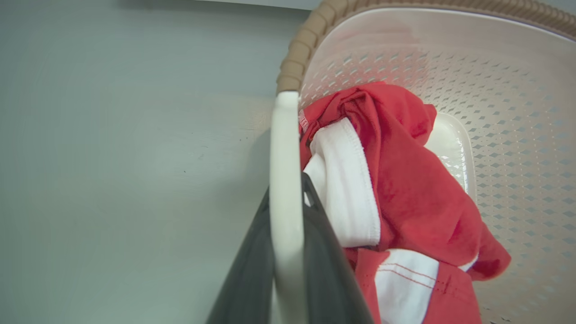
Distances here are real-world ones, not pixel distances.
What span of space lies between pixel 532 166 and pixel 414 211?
7.72 inches

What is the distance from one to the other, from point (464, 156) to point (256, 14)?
0.987 feet

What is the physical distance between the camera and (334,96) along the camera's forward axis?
0.158 metres

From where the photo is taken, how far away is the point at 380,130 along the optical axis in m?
0.140

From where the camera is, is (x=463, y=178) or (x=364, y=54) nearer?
(x=364, y=54)

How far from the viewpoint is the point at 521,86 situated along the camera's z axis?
0.197 metres

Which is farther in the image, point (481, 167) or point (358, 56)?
point (481, 167)

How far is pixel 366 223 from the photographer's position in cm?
12.3

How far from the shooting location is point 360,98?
0.484 ft

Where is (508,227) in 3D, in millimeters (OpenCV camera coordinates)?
(236, 59, 226)

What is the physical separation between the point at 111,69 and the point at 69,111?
0.055 metres

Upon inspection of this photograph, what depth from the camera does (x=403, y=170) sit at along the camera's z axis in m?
0.136

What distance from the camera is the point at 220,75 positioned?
0.228 metres

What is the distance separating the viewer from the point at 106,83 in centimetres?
20.7

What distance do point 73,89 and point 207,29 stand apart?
0.474 feet

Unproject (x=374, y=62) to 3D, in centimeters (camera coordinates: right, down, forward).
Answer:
(6.7, -8.6, 16.9)

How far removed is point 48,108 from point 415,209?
31.9 centimetres

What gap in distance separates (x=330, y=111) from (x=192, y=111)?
142 mm

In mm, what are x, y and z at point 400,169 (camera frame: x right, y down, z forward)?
(69, -1, 136)

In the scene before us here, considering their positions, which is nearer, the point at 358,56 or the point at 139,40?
the point at 358,56

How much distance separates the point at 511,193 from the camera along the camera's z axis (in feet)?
0.753
